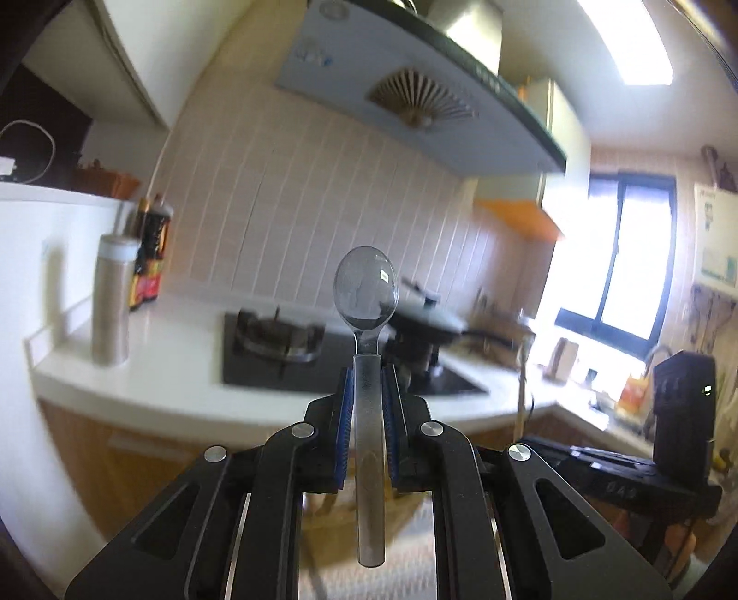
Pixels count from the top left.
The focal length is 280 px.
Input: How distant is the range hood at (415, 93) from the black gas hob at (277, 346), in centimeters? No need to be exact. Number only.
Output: 79
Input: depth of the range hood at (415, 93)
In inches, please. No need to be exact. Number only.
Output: 26
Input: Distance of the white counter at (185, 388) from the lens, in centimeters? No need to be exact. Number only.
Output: 36
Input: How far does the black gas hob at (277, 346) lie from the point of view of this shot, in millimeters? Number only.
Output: 622
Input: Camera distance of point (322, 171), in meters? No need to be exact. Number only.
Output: 0.87
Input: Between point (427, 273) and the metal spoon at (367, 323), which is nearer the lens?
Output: metal spoon at (367, 323)
